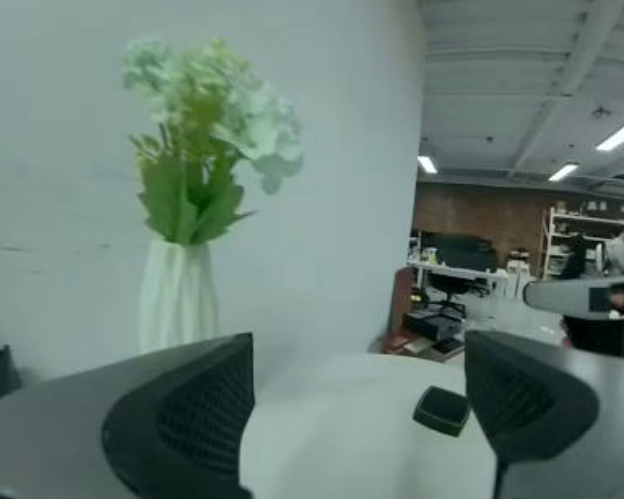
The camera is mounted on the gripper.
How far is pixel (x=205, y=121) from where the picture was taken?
13 cm

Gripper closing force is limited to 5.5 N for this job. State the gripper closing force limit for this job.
The gripper closing force limit is 5.5 N.

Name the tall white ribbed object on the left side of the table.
It is a white vase.

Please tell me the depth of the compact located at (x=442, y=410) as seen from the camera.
26 cm

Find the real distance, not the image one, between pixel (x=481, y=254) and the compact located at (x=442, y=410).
341 cm

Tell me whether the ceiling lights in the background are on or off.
The ceiling lights are on.

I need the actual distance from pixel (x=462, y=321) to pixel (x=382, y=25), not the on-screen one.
153 cm

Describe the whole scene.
A round white table stands by a pale wall, holding a vase of artificial-looking flowers and a small dark square object. Gripper jaws with dark textured pads frame the view from below. Behind, on the right, is a workspace with desks, a chair, shelving and a brick wall.

